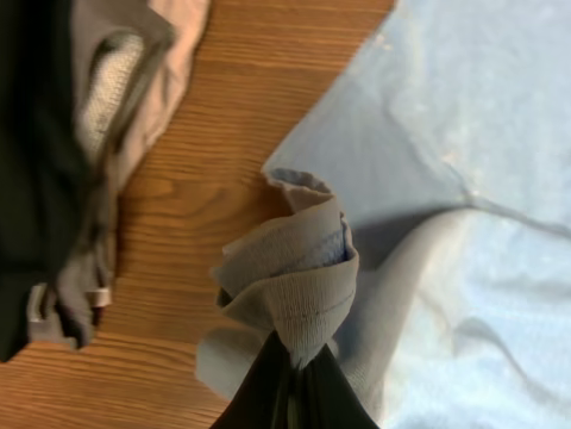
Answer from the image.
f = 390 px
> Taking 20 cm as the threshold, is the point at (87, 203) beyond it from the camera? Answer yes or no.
Yes
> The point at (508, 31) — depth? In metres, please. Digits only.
0.253
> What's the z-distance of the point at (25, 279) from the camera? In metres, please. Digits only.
0.187
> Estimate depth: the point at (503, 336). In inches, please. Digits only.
10.5
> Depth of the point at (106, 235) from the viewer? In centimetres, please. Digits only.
25.5
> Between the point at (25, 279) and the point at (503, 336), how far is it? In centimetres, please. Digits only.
29.6
